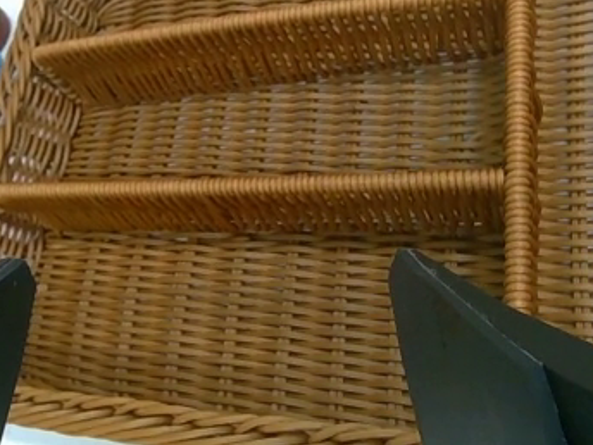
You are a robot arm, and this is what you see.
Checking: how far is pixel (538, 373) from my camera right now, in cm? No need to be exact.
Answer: around 8cm
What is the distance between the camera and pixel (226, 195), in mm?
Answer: around 282mm
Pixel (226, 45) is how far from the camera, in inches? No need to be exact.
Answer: around 13in
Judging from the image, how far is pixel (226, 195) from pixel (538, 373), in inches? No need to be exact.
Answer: around 8in
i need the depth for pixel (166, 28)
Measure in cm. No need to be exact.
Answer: around 32cm
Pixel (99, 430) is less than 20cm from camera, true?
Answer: nope
